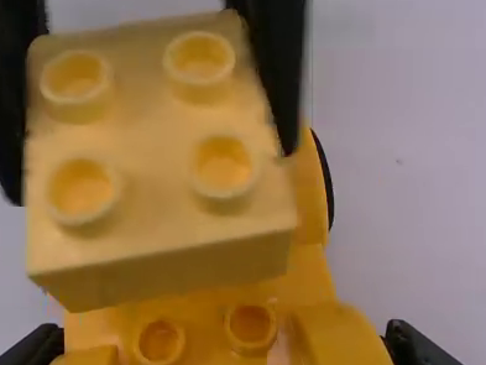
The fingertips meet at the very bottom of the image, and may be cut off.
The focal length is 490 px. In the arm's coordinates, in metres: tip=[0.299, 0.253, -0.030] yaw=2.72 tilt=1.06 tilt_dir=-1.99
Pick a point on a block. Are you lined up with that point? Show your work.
Block: at (158, 184)
Going straight down, the gripper lands at: (222, 350)
Offset right in the image ≈ -0.008 m
Offset up in the image ≈ 0.007 m
Image right, in the arm's axes = (cos(yaw), sin(yaw)) = (cos(2.72), sin(2.72)) = (-0.912, 0.409)
Image up, in the arm's axes = (-sin(yaw), cos(yaw)) = (-0.409, -0.912)
Move = offset right * image right + offset up * image up = -0.008 * (-0.912, 0.409) + 0.007 * (-0.409, -0.912) = (0.004, -0.010) m
New position = tip + move = (0.299, 0.253) + (0.004, -0.010) = (0.303, 0.243) m
Distance to move = sqrt(0.004^2 + (-0.010)^2) = 0.011 m
Lined up (within 0.02 m)? 0.011 < 0.02, so yes
